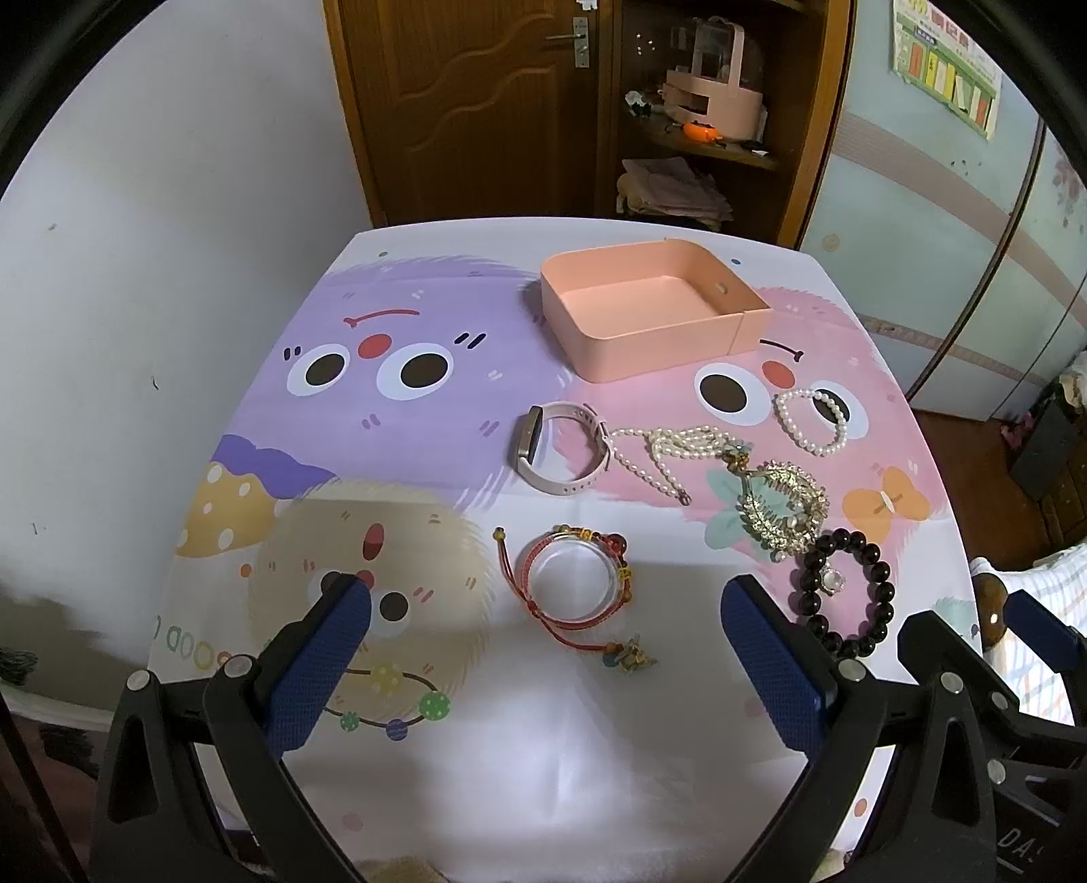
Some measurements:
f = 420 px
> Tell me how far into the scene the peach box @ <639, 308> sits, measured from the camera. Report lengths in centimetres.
approximately 37.0 cm
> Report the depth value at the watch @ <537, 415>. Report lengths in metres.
approximately 0.286 m
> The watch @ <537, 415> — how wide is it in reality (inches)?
approximately 2.5 in
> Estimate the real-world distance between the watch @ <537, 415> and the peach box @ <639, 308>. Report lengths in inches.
approximately 6.7 in
